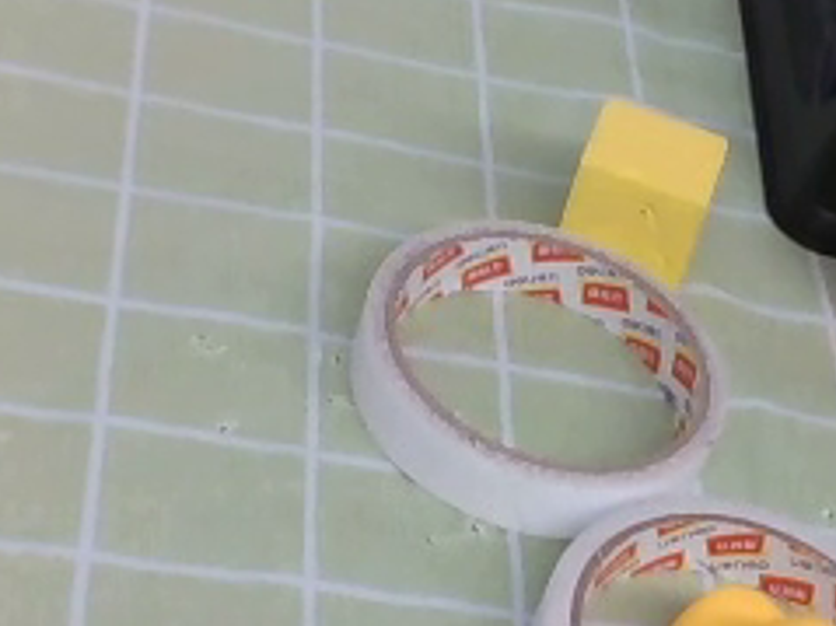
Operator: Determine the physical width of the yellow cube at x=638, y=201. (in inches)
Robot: approx. 1.3 in
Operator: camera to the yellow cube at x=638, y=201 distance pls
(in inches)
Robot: approx. 21.4 in
